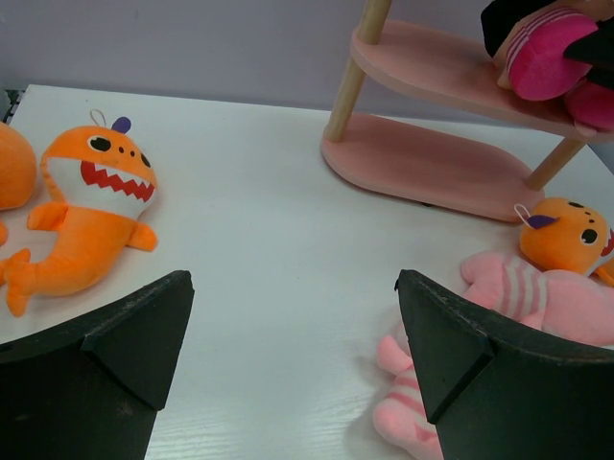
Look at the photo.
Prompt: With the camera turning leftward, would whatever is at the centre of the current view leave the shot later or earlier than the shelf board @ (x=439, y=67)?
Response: later

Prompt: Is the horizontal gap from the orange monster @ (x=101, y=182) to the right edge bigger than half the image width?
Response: yes

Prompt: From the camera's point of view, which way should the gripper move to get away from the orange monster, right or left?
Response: right

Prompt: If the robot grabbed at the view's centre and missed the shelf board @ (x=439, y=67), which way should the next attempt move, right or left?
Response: right

